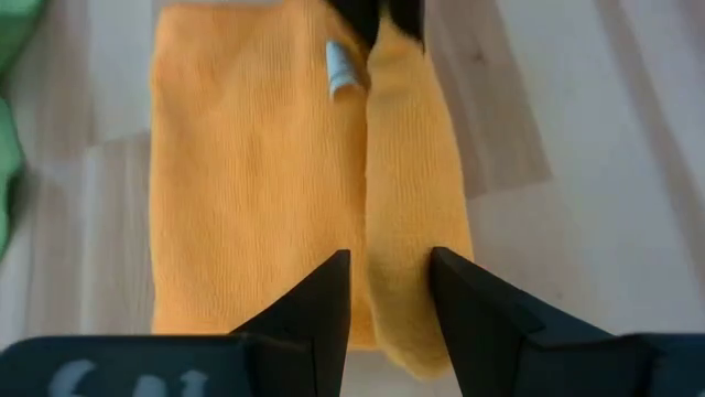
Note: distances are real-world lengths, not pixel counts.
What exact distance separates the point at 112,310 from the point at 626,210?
218 millimetres

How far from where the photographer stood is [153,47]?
0.639 ft

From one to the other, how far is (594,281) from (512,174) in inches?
1.80

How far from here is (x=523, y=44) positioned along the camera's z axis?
14.4 cm

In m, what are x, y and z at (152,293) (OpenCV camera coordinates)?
(-0.093, 0.042, 0.162)

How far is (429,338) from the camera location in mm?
105

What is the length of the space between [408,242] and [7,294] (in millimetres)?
213

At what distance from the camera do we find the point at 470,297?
2.97 inches

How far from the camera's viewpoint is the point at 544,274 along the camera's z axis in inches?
4.93

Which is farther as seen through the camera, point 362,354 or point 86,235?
point 86,235

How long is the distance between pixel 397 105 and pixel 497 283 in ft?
0.220

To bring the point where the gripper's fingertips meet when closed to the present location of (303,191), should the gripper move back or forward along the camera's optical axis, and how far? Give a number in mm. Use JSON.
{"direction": "forward", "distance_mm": 33}

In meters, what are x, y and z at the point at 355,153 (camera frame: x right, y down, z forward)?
(0.000, -0.019, 0.140)

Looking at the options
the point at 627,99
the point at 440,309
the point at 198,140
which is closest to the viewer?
the point at 440,309

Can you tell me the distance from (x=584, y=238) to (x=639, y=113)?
0.051 meters

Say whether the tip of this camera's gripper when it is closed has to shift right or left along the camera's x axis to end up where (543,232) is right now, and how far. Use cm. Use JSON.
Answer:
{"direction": "right", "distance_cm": 5.8}

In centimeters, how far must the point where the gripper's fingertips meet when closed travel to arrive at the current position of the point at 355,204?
3.5

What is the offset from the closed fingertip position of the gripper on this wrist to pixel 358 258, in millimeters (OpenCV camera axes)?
(-9, 2, 23)

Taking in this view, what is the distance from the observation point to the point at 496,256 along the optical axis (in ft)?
0.428

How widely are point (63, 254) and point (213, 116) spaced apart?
0.108 m

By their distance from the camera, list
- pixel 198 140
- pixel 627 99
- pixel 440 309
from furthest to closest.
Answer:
pixel 198 140, pixel 627 99, pixel 440 309

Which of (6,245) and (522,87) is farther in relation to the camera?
(6,245)

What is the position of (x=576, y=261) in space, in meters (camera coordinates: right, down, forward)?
(0.077, 0.021, 0.124)

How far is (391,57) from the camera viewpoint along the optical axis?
0.408 feet

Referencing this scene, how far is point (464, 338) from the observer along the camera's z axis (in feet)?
0.261

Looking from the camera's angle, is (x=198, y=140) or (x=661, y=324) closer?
(x=661, y=324)

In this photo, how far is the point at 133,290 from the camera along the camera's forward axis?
165 mm
